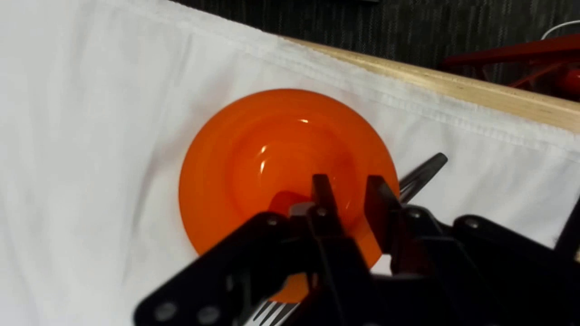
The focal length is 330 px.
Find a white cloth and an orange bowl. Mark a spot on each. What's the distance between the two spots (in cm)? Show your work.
White cloth: pixel (123, 69), depth ~ 21.9 cm
Orange bowl: pixel (287, 135), depth ~ 20.4 cm
Gap in the image plane ~ 11.6 cm
Depth gap = 21.9 - 20.4 = 1.5 cm
Distance = sqrt(gap in the image plane**2 + depth gap**2) = sqrt(11.6**2 + 1.5**2) = 11.7 cm
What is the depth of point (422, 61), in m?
1.181
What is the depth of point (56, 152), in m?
0.232
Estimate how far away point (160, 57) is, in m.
0.216
